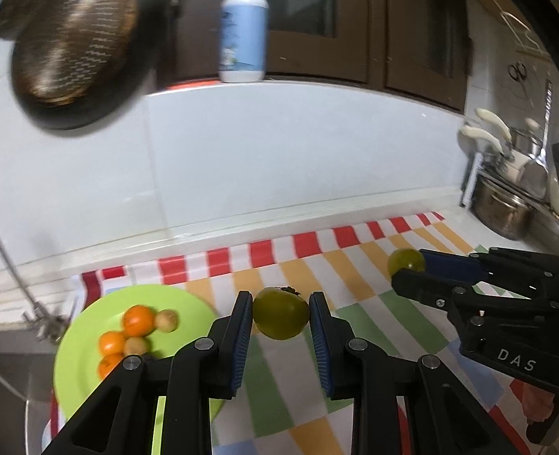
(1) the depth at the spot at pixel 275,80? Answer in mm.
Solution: approximately 312 mm
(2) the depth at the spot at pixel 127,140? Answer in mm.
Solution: approximately 245 mm
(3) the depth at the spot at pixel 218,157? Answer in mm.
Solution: approximately 304 mm
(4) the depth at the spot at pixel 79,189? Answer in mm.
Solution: approximately 243 mm
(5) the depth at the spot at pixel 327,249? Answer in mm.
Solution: approximately 392 mm
